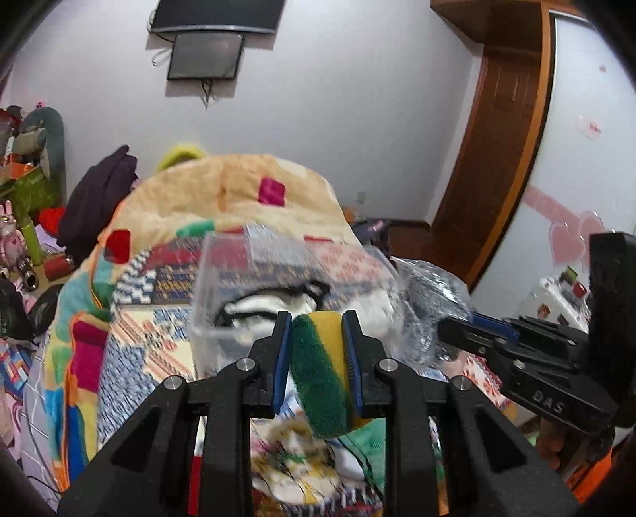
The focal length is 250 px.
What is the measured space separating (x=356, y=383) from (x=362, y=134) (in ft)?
5.772

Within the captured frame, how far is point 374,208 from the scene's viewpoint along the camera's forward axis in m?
1.987

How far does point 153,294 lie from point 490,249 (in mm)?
1396

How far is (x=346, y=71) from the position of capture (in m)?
1.230

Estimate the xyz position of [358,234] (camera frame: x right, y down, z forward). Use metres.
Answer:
(0.250, -0.138, 1.500)

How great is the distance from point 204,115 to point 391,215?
170.2cm

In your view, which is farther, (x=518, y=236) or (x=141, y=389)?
(x=518, y=236)

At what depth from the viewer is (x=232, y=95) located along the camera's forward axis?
1.113 meters

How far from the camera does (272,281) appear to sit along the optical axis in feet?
1.207

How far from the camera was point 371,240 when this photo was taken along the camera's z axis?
61.83 inches

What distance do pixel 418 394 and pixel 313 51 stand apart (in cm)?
164.5

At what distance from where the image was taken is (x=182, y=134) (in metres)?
1.132

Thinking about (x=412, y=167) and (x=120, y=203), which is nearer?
(x=120, y=203)

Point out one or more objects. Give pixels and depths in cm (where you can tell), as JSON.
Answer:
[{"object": "bagged gloves", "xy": [429, 302], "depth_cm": 16.4}, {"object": "wooden door", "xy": [501, 139], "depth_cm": 138.5}, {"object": "folded patchwork quilt", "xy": [223, 199], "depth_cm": 62.8}, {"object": "clear plastic box", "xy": [223, 278]}]

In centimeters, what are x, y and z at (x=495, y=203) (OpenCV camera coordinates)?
(141.0, -42.7, 154.0)

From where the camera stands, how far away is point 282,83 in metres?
1.171

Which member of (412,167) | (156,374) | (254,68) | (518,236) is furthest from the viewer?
(412,167)

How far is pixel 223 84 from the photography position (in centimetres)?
105.2
